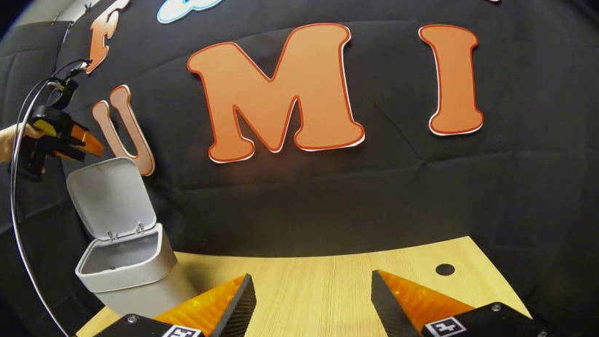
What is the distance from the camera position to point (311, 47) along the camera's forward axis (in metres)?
0.437

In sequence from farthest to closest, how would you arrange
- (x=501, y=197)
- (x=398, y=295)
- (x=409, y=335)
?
(x=501, y=197) > (x=398, y=295) > (x=409, y=335)

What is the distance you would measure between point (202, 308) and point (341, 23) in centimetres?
55.1

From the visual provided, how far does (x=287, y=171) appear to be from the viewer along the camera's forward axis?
56.7cm

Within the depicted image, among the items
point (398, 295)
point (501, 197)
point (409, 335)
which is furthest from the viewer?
point (501, 197)

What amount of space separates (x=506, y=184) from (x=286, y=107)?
0.666 metres

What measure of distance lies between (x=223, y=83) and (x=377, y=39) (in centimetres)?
35.7

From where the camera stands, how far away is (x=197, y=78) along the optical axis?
1.647ft

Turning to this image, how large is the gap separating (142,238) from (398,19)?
2.700 ft

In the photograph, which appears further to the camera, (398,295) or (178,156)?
(178,156)

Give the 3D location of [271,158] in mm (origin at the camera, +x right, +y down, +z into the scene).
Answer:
(-66, -26, 558)

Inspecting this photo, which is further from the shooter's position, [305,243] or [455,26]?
[305,243]

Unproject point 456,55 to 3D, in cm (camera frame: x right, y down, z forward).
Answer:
(35.2, -29.3, 39.2)

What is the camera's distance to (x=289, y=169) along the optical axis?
0.563 metres

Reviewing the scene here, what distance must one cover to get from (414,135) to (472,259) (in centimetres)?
46.1

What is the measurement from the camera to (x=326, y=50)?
1.436 feet

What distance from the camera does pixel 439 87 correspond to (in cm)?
43.5

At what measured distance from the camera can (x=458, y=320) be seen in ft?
0.198

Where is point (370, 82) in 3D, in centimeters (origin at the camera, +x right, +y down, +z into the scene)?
(14.9, -20.6, 45.7)

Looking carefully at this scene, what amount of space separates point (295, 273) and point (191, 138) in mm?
515

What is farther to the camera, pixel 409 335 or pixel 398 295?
pixel 398 295

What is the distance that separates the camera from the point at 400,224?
592mm

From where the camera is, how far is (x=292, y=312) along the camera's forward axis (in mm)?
495
